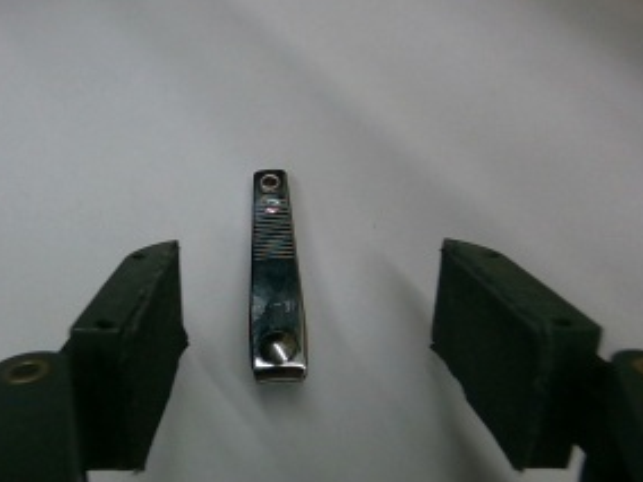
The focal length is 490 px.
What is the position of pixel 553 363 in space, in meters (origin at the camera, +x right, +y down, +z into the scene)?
(0.030, 0.016, 0.068)

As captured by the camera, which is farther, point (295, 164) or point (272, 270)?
point (295, 164)

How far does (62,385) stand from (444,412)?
0.079 meters

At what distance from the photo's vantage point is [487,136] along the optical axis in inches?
5.60

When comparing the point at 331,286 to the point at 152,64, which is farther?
the point at 152,64

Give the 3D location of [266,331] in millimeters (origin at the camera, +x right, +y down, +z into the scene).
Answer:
(-12, 19, 103)

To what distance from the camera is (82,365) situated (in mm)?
61

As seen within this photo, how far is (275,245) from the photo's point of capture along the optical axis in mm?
117

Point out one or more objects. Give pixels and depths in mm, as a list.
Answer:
- metal nail clipper [277,281]: 110 mm

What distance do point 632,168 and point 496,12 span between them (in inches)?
2.63

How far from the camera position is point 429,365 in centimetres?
11.2

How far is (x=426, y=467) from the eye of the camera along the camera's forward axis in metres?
0.102

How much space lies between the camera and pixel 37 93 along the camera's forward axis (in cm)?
14.6

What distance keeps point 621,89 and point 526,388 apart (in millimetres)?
118

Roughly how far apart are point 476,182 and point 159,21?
0.379 feet

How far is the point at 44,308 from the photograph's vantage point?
11.3 centimetres

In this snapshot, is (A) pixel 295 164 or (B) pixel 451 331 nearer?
(B) pixel 451 331

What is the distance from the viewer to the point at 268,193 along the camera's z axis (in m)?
0.126
